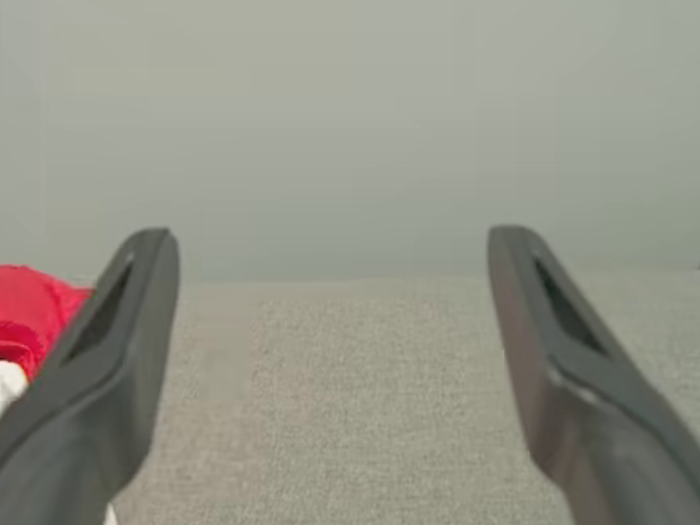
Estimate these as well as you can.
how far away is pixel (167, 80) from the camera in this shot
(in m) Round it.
0.70m
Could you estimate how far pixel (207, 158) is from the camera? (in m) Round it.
0.73m
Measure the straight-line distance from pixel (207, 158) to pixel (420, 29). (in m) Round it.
0.23m
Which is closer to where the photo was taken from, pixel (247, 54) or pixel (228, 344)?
pixel (228, 344)
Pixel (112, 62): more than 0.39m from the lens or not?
yes
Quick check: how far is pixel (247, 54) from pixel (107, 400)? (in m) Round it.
0.64m
